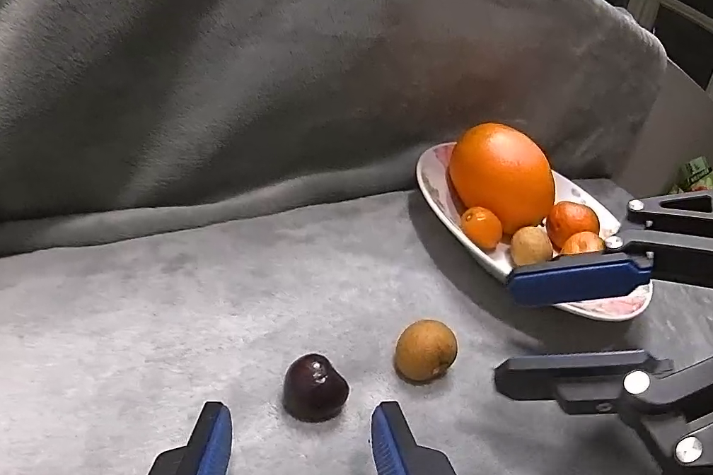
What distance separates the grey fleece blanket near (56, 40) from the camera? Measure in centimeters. ~13.0 centimeters
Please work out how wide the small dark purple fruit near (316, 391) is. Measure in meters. ~0.023 meters
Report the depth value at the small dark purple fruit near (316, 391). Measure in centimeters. ~15.3 centimeters
